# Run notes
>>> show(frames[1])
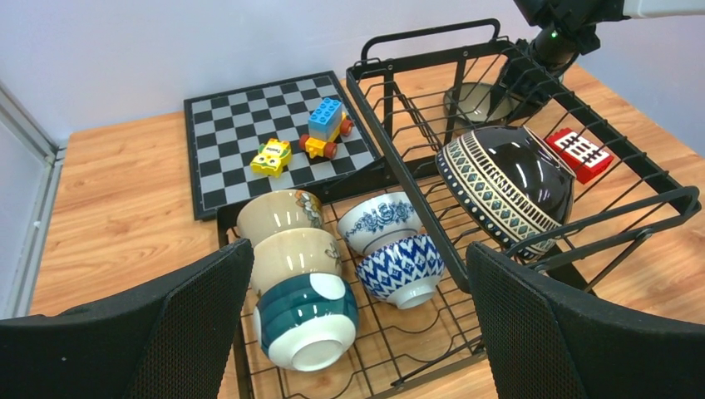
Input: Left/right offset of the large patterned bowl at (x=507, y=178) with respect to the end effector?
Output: Compared with the fingertips, the large patterned bowl at (x=507, y=178) sits off to the side by 0.096 metres to the right.
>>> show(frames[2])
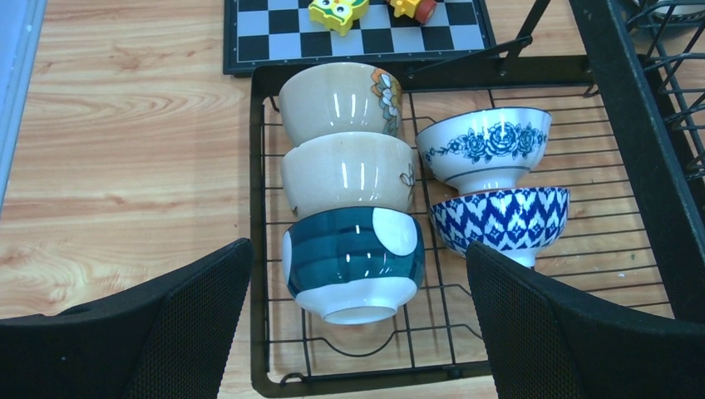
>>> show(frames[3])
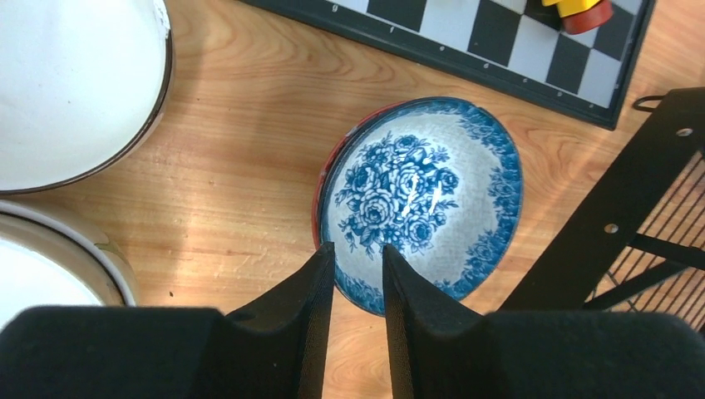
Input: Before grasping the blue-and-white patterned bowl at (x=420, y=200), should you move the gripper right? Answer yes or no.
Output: yes
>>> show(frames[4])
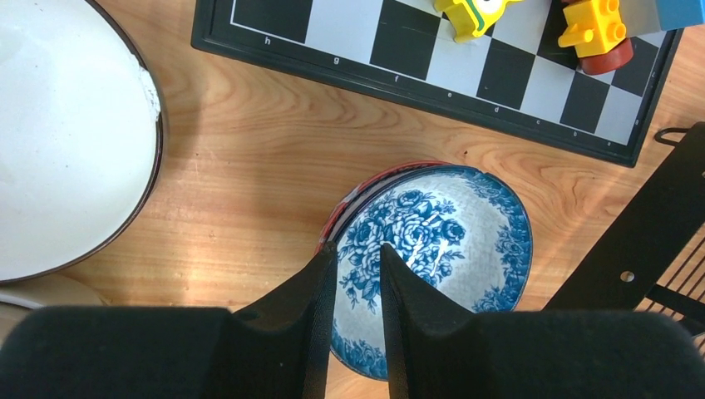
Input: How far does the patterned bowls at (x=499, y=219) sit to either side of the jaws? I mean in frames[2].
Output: The lateral move that lines the hand up with the patterned bowls at (x=499, y=219) is 0.101 metres to the right.
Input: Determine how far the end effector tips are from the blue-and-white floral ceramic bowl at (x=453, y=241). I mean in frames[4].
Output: The gap between the jaw tips and the blue-and-white floral ceramic bowl at (x=453, y=241) is about 0.094 metres.
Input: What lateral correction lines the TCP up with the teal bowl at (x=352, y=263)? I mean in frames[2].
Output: Centering the tool tip on the teal bowl at (x=352, y=263) calls for a sideways translation of 0.004 metres to the left.
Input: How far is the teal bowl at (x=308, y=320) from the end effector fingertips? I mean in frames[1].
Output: The teal bowl at (x=308, y=320) sits 0.225 metres from the gripper's fingertips.
